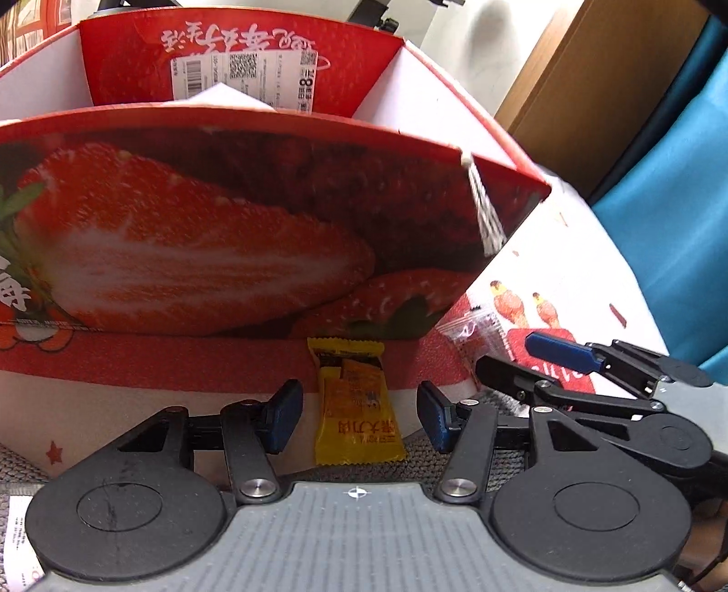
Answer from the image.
Is point x=269, y=543 or is point x=472, y=170 the farther one from the camera?
Answer:
point x=472, y=170
Need depth of point x=319, y=373 from the camera. Give it in m. Just the number.
Answer:
0.175
Find the depth of point x=270, y=184. Give it in m. Just the number.
Answer:
0.097
As seen in the photo, which lies farther from the camera: point x=79, y=385 or point x=124, y=158?
Answer:
point x=79, y=385
Work out how far point x=308, y=336 is from the camera's viewpoint. Give it in m. Just the number.
Answer:
0.186
Quick check: how far is point x=269, y=543 from point x=472, y=170, in m? Just the number.
Answer:
0.104
